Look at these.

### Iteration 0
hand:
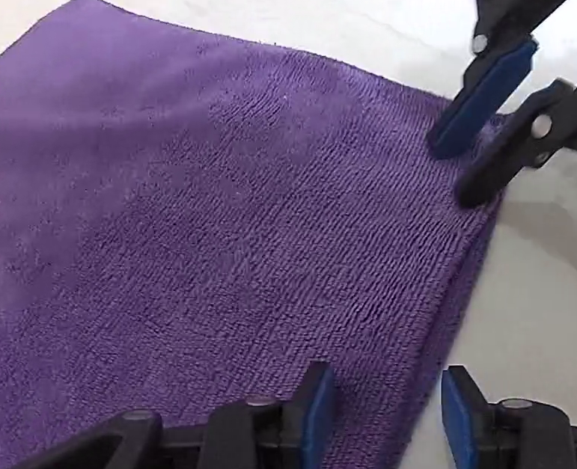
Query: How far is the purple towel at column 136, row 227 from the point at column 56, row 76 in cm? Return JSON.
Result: {"estimate_cm": 13.0}
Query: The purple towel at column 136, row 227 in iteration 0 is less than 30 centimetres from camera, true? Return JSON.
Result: {"estimate": true}
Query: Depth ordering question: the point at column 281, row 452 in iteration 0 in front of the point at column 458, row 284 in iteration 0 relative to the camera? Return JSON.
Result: {"estimate": true}

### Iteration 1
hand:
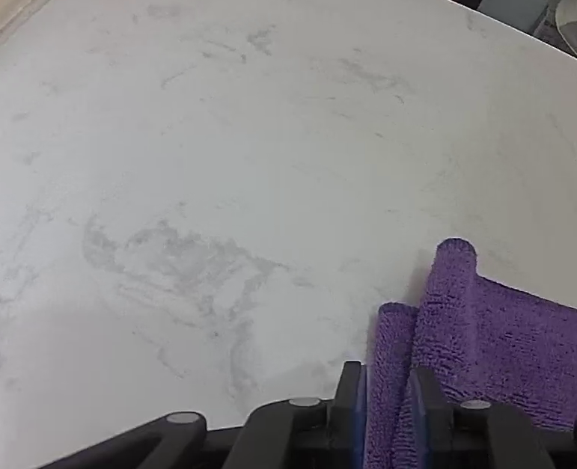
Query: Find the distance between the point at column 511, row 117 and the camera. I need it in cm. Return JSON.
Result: {"estimate_cm": 31.4}
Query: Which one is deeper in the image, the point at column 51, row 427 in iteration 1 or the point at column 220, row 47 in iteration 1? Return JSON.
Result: {"estimate": "point at column 220, row 47 in iteration 1"}
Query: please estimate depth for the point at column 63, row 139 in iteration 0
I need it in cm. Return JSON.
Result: {"estimate_cm": 24.5}
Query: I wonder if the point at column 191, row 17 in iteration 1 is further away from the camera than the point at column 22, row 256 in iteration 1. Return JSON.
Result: {"estimate": true}
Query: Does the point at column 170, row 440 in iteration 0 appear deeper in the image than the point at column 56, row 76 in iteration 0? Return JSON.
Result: {"estimate": false}
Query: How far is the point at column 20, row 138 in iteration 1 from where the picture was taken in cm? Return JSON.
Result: {"estimate_cm": 23.2}
